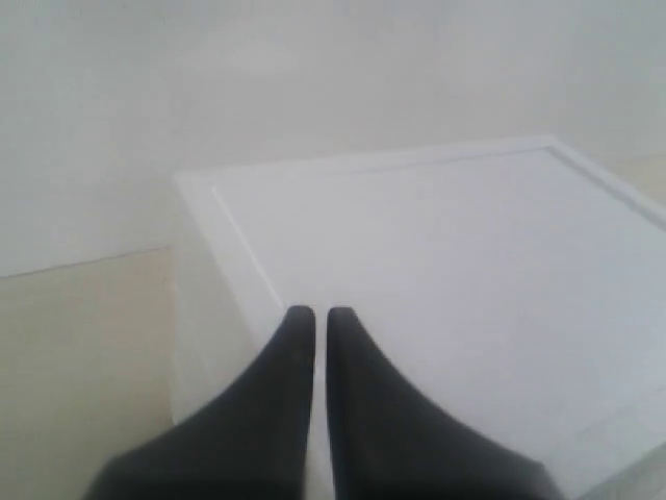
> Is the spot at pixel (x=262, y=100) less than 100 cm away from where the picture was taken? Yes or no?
Yes.
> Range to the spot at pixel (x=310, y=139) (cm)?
57 cm.
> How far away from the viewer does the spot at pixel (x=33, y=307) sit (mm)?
546 mm.
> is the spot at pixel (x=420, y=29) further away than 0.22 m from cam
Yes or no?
Yes.
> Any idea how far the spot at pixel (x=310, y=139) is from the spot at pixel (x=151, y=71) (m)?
0.18 m.
